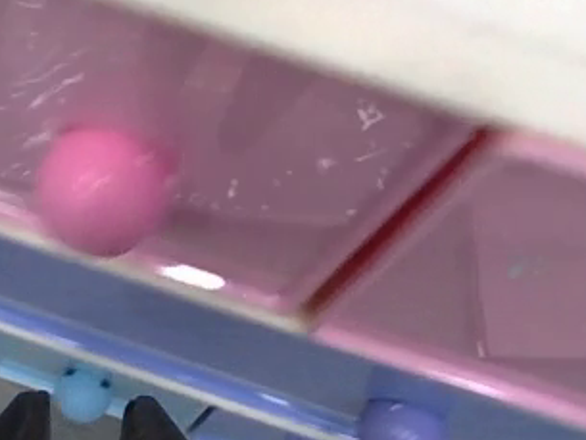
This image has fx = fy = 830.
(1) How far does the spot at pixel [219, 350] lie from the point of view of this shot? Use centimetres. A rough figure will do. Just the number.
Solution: 19
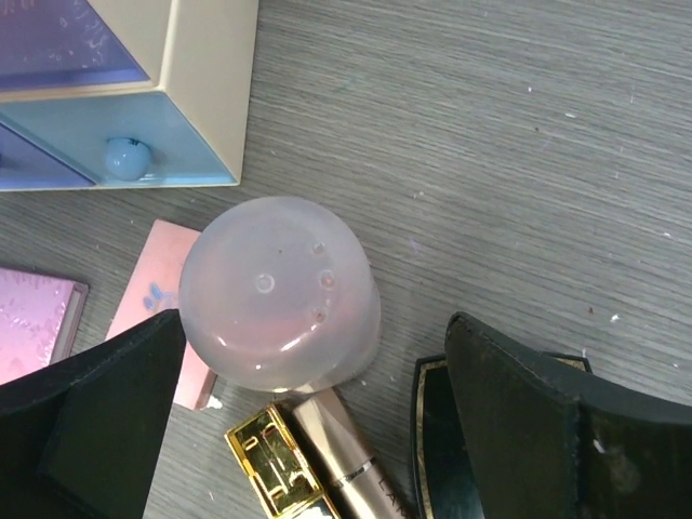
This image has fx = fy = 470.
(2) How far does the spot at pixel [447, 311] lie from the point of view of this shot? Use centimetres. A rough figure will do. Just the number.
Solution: 20
